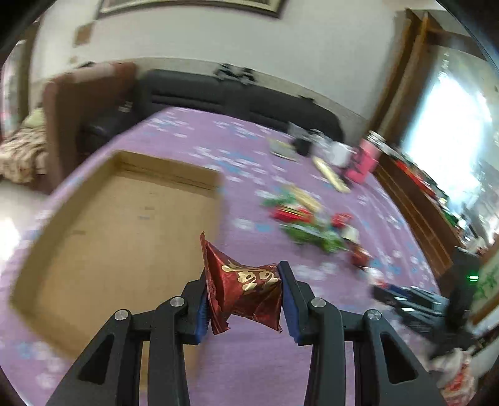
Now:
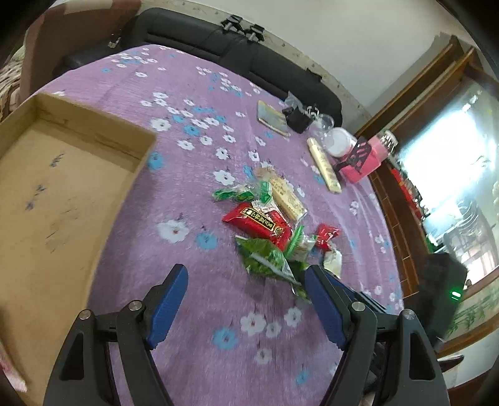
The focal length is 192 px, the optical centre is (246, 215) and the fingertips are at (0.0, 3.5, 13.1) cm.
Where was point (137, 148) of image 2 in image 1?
[209, 182]
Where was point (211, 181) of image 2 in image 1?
[257, 197]
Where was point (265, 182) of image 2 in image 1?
[291, 193]
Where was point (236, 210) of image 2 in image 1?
[277, 211]
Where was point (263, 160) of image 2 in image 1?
[286, 180]
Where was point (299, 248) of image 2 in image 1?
[322, 227]
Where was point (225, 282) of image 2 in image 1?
[280, 248]
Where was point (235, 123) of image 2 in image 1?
[259, 160]
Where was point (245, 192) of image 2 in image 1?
[280, 200]
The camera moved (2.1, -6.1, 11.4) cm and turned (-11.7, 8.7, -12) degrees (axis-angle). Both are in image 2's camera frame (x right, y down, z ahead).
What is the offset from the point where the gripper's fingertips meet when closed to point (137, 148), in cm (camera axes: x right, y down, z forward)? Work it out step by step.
Match in image 1: (209, 182)
Lens distortion: too large to triangulate
Depth by eye ≈ 15.3 cm
Right of the camera ≈ -10.3 cm
Down from the camera ≈ -6.3 cm
Offset = (right, down, depth) - fingertips = (-10.3, -6.3, 15.3) - (0.0, 3.5, 13.1) = (-10.3, -9.8, 2.2) cm
Between the fingers? no
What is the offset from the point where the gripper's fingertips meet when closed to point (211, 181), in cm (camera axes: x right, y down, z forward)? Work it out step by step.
Match in image 1: (257, 197)
Lens distortion: small
With the camera's turn undone = (257, 197) rotated by (11.7, -8.7, 12) degrees = (236, 156)
Disparity in x = 236 - 211 = 25 px
Pixels from centre = 236 - 246 = -10 px
Depth = (focal length × move right - pixels from centre × move ahead) / disparity = (192 × 2.1 - (-10) × 11.4) / 25 = (403.2 - (-114)) / 25 = 517.2 / 25 = 20.7 cm
Right of the camera = (x - centre x) × depth / focal length = (211 - 246) × 20.7 / 192 = -3.8 cm
Down from the camera = (y - centre y) × depth / focal length = (181 - 215) × 20.7 / 192 = -3.7 cm
Offset = (right, down, depth) - fingertips = (-3.8, -3.7, 20.7) - (0.0, 3.5, 13.1) = (-3.8, -7.2, 7.6) cm
Between the fingers? no
